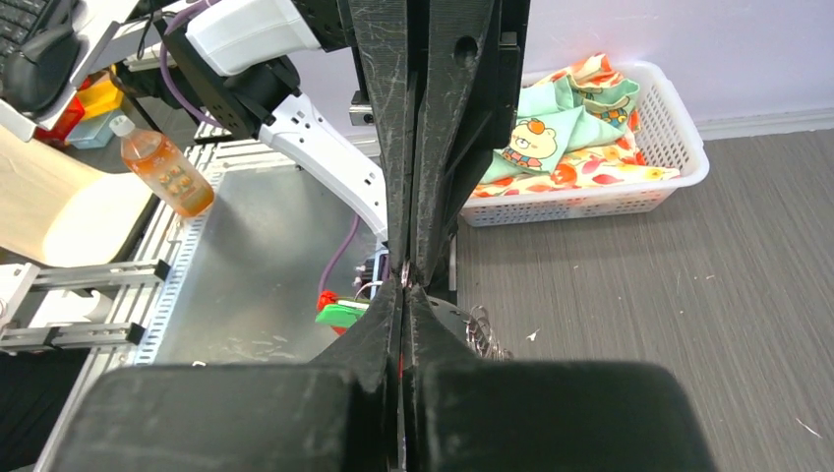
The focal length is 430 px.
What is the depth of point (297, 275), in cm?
68.1
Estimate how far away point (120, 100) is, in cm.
241.9
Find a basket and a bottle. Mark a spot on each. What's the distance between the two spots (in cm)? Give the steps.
Basket: pixel (670, 143), depth ≈ 59.1 cm
Bottle: pixel (154, 159), depth ≈ 68.3 cm
Difference in the image plane ≈ 77.8 cm
Depth difference = 68.3 − 59.1 = 9.2 cm
Distance = √(difference in the image plane² + depth difference²) = √(77.8² + 9.2²) = 78.3 cm
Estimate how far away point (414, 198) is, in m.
0.15
